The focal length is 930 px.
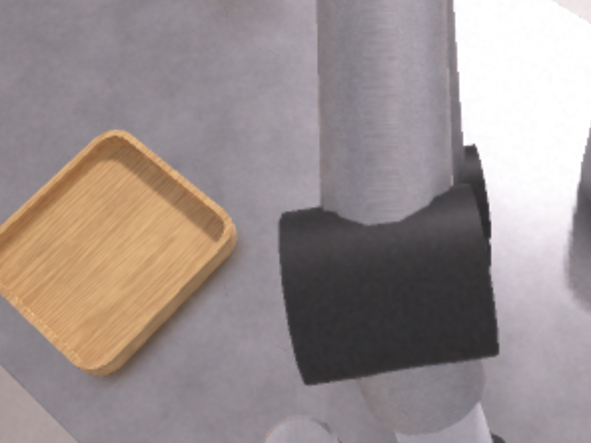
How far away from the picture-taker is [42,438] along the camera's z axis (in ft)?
5.86

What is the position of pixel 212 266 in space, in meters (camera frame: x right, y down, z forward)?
(-0.080, 0.044, 0.922)

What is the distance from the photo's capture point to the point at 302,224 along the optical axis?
1.347 feet

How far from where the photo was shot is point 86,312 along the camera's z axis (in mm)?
932

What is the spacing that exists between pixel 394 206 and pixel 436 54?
0.07 meters

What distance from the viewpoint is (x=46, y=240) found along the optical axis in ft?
3.19

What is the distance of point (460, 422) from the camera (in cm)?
45.3

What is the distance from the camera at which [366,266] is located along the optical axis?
1.282 feet

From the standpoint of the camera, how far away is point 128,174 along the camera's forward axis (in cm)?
98.9

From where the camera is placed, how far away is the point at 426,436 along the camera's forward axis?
0.45 metres

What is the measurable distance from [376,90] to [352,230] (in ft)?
0.21

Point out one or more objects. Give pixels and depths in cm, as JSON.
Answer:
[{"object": "tray", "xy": [106, 252], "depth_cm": 95.5}]

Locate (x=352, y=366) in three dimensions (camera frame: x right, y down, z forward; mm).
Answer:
(25, 63, 405)
